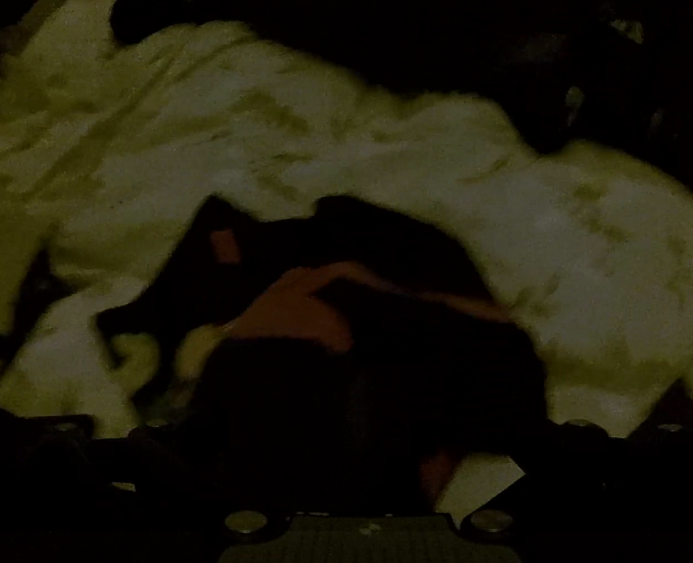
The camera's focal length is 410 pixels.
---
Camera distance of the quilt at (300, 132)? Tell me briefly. Roughly 42.9 centimeters from the viewpoint.
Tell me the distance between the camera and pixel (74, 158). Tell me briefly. 47.7 centimeters.
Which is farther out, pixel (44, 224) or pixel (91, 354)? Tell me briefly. Farther: pixel (44, 224)
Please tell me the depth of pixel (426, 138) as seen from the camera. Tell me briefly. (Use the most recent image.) 40.2 centimeters from the camera.
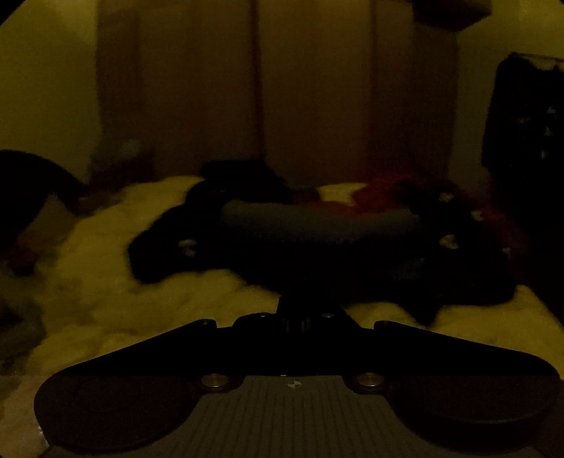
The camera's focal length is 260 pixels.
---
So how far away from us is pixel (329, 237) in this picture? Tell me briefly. Estimated at 52.3 centimeters.
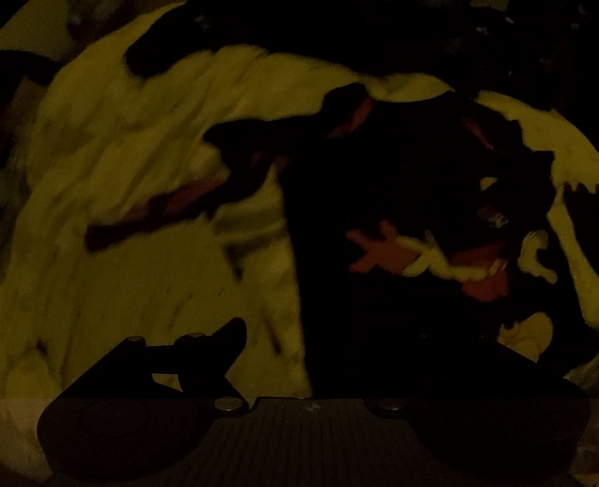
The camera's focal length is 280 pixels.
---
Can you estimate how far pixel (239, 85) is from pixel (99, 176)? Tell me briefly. About 27.7 centimeters, straight-line.
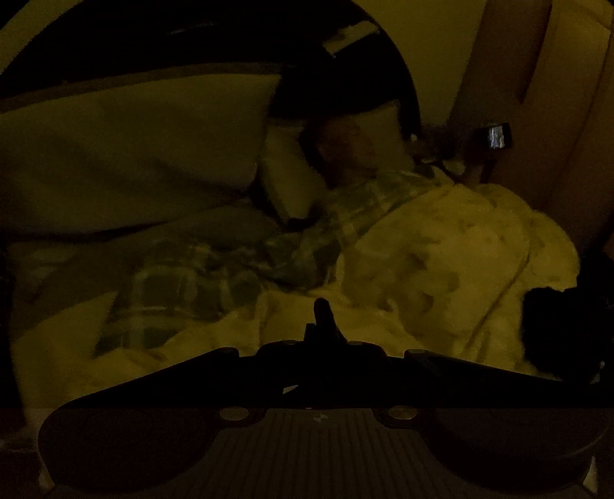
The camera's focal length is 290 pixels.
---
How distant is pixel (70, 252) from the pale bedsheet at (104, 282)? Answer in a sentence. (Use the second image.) It comes to 18.3 centimeters.
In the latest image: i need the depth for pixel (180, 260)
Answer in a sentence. Pixel (180, 260) sits about 45.3 centimeters away.
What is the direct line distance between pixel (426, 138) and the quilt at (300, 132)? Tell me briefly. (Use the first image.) Looks like 13.3 centimeters.
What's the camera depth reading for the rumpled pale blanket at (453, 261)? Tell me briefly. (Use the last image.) Around 43.7 centimeters.
